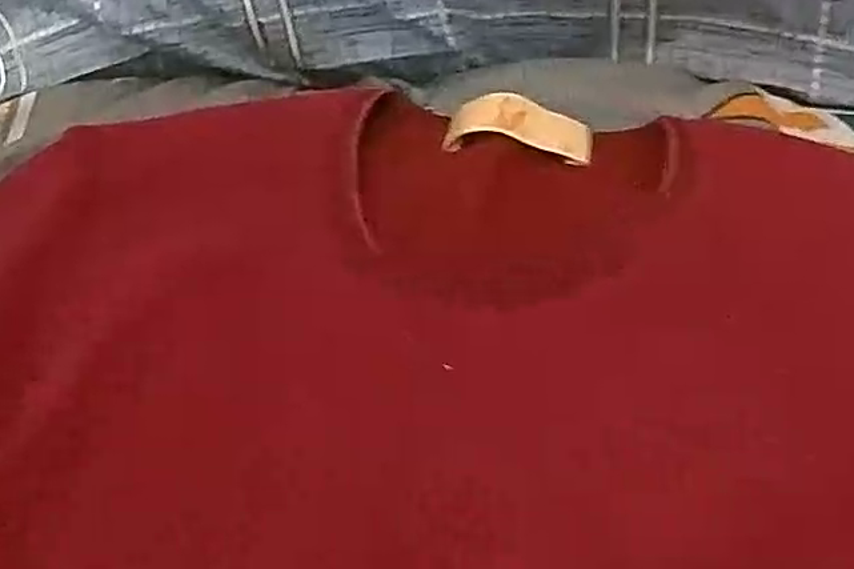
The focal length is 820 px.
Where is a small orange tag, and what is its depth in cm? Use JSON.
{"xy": [510, 116], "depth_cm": 24.4}
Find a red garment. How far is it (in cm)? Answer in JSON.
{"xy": [407, 477], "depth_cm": 16.5}
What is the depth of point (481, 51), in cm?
31.0
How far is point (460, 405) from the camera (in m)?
0.178
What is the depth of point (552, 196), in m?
0.228
